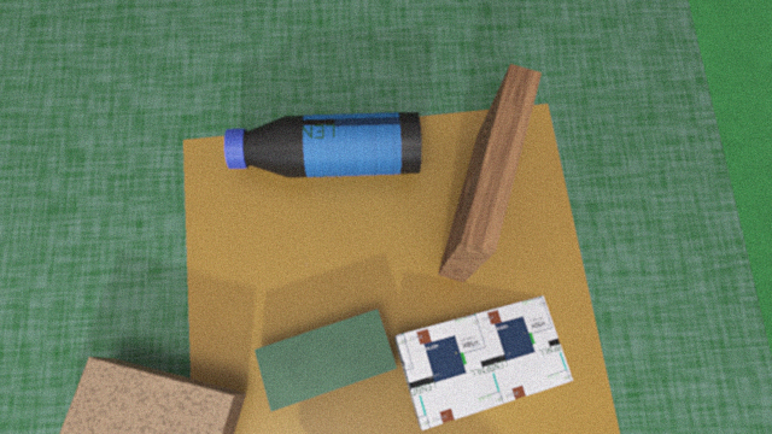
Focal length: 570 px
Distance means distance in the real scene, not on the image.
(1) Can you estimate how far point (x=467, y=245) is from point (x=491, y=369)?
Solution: 12.0 centimeters
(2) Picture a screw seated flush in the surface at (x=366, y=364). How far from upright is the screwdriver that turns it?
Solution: 0°
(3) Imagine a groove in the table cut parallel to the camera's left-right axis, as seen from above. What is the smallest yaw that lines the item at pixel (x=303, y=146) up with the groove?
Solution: 3°
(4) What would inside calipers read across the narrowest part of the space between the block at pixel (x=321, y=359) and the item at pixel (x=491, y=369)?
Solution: 0.5 centimeters
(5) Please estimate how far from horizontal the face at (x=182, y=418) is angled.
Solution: 0°
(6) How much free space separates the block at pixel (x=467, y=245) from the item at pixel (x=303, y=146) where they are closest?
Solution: 3.5 centimeters
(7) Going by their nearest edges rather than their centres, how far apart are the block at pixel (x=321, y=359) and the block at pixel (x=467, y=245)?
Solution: 5.4 centimeters
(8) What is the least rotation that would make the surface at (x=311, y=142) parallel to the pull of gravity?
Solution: 73°
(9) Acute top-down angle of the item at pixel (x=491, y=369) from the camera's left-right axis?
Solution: 16°
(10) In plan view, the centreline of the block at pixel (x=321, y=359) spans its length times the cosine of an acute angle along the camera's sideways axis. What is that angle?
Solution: 18°
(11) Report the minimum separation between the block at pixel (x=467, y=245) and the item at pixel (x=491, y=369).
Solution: 2.5 centimeters
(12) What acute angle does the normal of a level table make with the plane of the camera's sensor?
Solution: 74°
